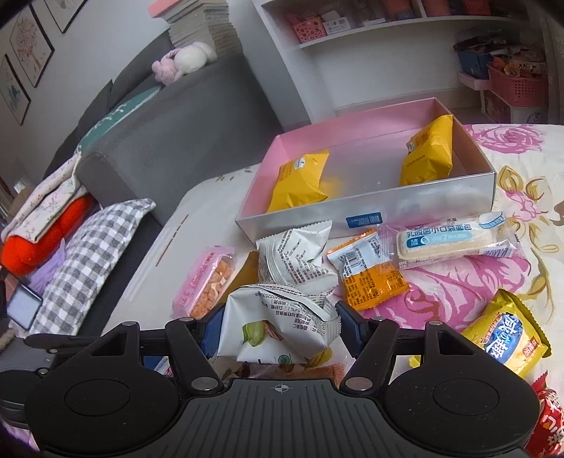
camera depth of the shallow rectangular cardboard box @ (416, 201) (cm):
19.3
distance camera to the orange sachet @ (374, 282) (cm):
18.6
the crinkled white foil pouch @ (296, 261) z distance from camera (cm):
18.9
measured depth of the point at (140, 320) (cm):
29.1
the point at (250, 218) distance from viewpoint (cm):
25.1
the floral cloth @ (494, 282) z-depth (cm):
14.6
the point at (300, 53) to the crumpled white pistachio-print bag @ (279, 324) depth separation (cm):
61.0
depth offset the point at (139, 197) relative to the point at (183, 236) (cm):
11.3
